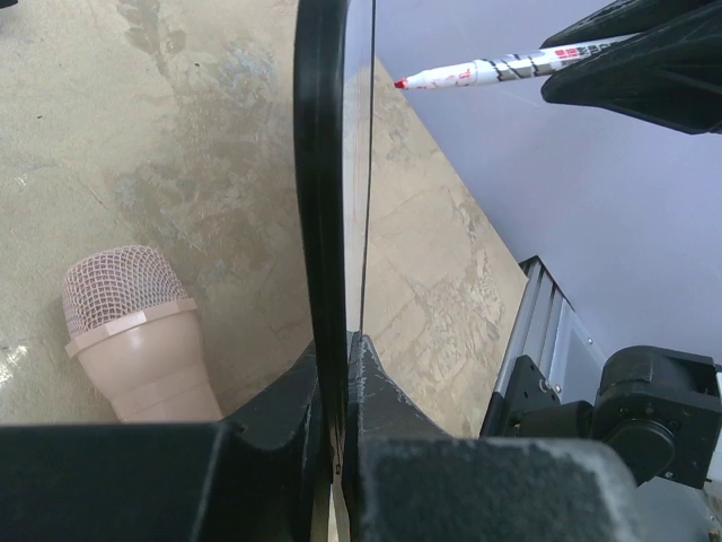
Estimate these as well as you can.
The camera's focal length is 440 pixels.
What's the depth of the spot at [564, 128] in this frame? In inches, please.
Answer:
about 19.9 inches
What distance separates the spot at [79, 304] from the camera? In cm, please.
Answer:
about 16.1 centimetres
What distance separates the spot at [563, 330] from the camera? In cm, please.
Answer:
about 55.5 centimetres
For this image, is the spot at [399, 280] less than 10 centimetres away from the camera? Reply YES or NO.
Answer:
NO
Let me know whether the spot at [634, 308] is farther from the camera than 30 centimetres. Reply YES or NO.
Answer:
YES
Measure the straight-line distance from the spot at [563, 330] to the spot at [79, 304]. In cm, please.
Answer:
about 53.4 centimetres
